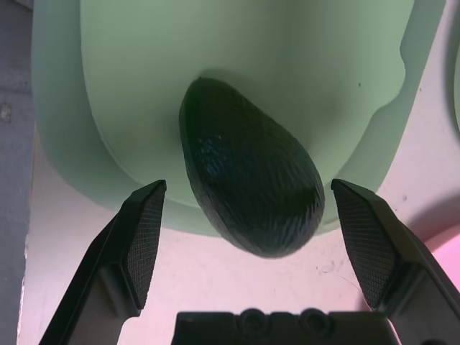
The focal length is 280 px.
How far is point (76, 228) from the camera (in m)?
0.160
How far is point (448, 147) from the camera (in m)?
0.180
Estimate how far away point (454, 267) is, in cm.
20.4
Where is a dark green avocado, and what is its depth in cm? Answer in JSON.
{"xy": [256, 183], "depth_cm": 11.0}
